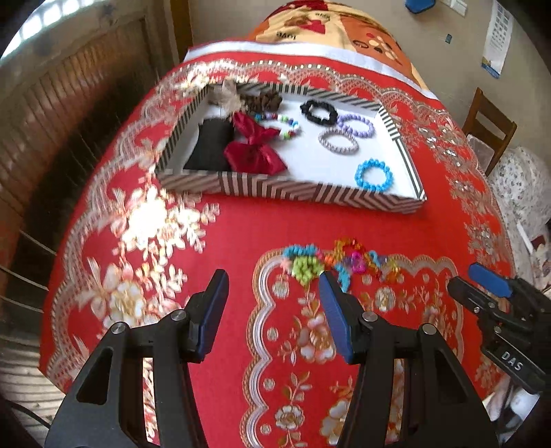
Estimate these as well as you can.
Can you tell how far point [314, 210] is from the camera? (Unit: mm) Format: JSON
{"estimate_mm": 236}
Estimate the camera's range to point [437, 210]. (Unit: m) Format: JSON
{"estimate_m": 0.255}
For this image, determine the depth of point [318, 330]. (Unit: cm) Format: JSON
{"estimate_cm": 17.9}
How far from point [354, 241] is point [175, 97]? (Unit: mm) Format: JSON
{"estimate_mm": 421}
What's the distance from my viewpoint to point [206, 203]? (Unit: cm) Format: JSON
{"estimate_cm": 23.3}
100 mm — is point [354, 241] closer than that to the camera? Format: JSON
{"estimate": false}
